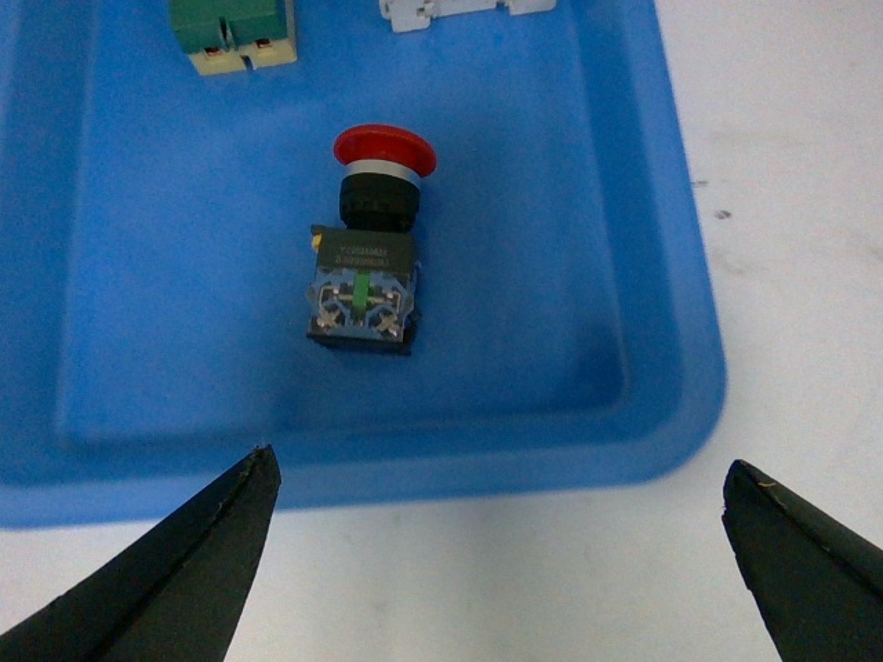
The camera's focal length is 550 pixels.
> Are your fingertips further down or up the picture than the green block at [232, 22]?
down
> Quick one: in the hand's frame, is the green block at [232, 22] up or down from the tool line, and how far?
2.7 in up
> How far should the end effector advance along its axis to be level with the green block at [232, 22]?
6.3 in
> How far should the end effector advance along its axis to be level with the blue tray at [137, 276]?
4.8 in
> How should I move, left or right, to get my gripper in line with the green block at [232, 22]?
left
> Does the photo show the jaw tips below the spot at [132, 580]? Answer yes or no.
no
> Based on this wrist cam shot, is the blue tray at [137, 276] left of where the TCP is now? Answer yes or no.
yes
